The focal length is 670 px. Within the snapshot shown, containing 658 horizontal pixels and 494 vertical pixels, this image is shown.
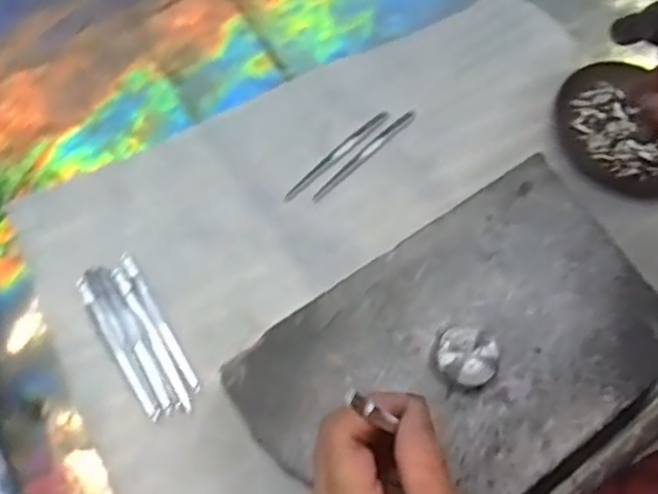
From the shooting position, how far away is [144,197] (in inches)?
18.43

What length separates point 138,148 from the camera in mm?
495

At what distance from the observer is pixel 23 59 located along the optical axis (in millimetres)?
522

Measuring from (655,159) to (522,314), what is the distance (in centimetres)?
19.8

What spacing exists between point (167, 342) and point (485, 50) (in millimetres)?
332

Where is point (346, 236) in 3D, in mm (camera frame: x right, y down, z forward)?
(13, -8, 474)

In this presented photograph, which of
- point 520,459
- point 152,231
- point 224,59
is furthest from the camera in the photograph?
point 224,59

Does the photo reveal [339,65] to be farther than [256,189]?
Yes

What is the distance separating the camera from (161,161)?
47.1 cm

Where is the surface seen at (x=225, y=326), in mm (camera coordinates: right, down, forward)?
(-69, 53, 447)

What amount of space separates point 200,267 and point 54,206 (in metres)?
0.112

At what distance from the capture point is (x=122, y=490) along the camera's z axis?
0.401 m

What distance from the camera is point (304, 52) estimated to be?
20.95 inches

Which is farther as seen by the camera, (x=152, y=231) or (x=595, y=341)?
(x=152, y=231)

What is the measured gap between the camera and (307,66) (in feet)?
1.722

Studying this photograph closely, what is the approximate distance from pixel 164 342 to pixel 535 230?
0.248 m

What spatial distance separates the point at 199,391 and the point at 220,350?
0.029m

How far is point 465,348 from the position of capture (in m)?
0.371

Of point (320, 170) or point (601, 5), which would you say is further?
point (601, 5)

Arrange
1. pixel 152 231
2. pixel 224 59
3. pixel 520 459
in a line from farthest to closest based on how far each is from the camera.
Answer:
1. pixel 224 59
2. pixel 152 231
3. pixel 520 459

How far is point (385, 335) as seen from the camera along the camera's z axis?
0.389 m

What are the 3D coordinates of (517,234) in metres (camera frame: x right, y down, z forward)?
(0.117, -0.008, 0.417)

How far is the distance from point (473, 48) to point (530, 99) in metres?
0.061
